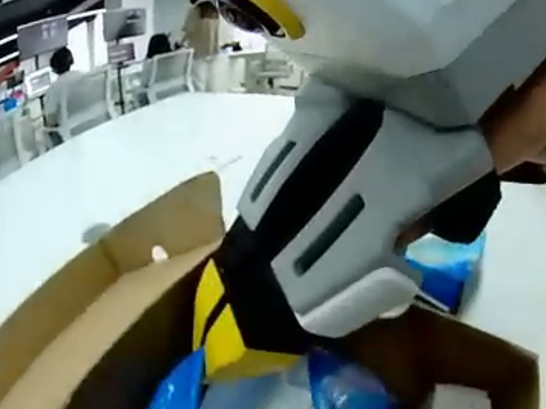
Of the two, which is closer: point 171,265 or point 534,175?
point 534,175

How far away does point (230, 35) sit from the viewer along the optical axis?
466.1 cm

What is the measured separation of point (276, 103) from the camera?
2.771ft

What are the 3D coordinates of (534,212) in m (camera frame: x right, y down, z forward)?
(0.387, -0.016, 0.377)

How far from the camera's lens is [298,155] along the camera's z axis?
11.2 centimetres

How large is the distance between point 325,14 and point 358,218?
0.161 ft

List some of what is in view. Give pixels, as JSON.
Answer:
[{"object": "open brown cardboard shoe box", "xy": [20, 380]}]

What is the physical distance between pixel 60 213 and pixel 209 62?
3.161 m

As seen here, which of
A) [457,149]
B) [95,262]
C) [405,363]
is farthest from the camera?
[95,262]

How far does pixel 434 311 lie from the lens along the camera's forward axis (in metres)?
0.110

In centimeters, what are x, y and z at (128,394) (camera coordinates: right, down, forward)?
(-6.3, 7.2, 10.7)

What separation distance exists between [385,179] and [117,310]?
0.143 m

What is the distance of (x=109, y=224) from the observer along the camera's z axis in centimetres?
35.8

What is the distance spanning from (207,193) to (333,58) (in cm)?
11.2

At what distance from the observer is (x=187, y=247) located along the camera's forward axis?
18.4 cm

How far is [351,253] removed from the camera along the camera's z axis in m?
0.076

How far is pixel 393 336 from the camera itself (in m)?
0.123

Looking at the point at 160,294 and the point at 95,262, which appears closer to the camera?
the point at 160,294
